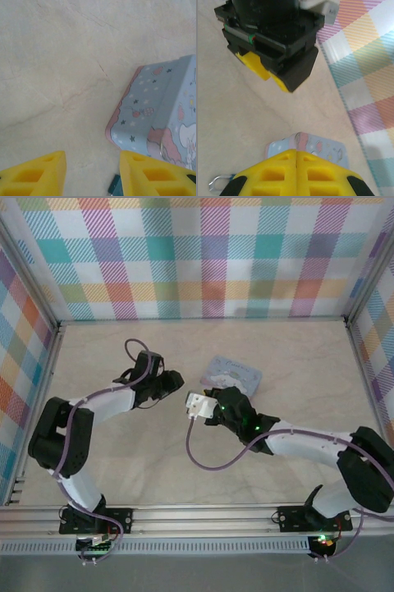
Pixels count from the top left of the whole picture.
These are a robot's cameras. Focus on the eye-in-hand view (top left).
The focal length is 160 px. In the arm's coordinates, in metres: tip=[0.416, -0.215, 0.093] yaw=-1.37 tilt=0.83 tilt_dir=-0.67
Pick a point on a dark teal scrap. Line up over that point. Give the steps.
Dark teal scrap: pixel (114, 185)
Where the gripper would land: (42, 139)
Error right in the picture ≈ 0.091 m
Error up in the picture ≈ -0.070 m
Picture right, in the arm's axes = (cos(yaw), sin(yaw)) = (cos(-1.37), sin(-1.37)) = (0.199, -0.980)
Picture up, in the arm's axes = (-sin(yaw), cos(yaw)) = (0.980, 0.199)
Move = error right · picture right + error up · picture up = 0.091 · (0.199, -0.980) + (-0.070) · (0.980, 0.199) = (-0.050, -0.103) m
Goal = tip + move = (0.416, -0.215) + (-0.050, -0.103) = (0.366, -0.318) m
Distance to move = √((-0.050)² + (-0.103)²) = 0.114 m
Lined up already (within 0.02 m)? 0.114 ≥ 0.02, so no
